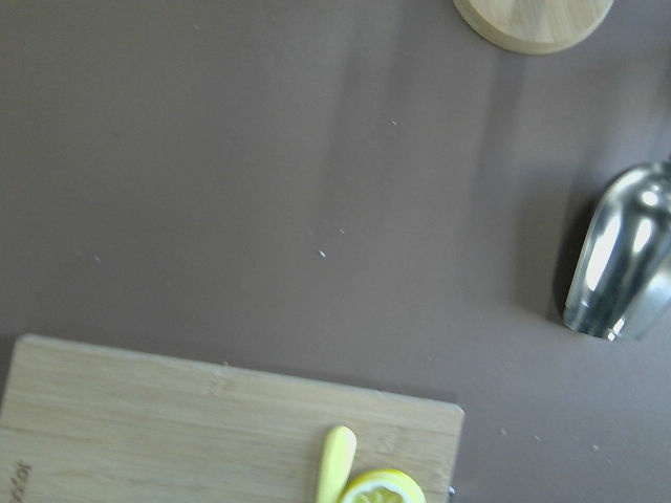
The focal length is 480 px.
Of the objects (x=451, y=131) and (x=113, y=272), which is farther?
(x=451, y=131)

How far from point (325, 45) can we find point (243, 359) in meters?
0.25

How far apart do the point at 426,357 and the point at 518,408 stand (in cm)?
8.7

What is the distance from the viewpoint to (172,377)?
1.141 feet

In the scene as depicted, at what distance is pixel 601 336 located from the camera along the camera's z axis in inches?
15.29

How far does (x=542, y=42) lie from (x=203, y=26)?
26.8cm

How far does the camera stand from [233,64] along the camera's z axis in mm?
374

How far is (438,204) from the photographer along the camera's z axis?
1.275 feet

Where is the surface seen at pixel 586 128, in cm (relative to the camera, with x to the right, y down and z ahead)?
(20.8, -10.1, 40.3)

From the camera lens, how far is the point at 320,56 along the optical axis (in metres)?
0.38

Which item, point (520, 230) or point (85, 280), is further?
point (520, 230)

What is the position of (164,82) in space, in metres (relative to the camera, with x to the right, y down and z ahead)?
(-0.131, -0.127, 0.368)

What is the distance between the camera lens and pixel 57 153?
35.9 cm

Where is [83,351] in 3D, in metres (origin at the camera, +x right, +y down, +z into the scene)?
(-0.179, 0.072, 0.342)

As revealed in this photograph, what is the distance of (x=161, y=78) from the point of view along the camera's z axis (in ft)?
1.21

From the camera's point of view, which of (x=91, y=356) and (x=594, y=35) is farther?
(x=594, y=35)

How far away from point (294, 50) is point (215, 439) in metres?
0.30

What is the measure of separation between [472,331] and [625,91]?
241 mm

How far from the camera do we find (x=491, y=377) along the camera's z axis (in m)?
0.39

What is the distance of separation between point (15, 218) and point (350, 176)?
25.1 centimetres

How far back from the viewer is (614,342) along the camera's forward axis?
0.40 metres
